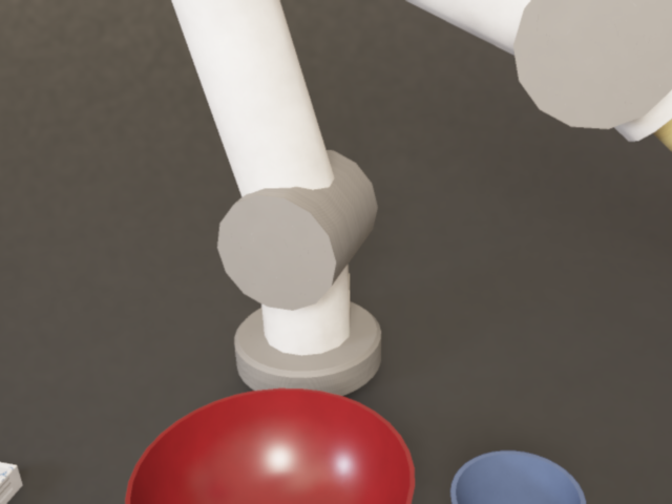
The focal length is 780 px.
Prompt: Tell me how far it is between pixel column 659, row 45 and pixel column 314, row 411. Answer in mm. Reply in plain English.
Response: The distance is about 356 millimeters.

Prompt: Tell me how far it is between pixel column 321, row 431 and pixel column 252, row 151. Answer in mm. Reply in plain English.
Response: The distance is about 229 millimeters.

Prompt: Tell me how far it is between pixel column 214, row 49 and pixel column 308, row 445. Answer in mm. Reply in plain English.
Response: The distance is about 315 millimeters.

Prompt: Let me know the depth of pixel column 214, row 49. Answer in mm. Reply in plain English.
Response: About 606 millimeters.

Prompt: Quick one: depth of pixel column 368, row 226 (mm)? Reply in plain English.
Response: Estimated at 715 millimeters.

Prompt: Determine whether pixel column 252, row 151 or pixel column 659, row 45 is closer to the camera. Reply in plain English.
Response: Pixel column 659, row 45 is closest.

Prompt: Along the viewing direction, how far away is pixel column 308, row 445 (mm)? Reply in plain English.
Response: Roughly 605 millimeters.

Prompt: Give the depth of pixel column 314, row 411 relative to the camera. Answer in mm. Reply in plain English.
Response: About 603 millimeters.

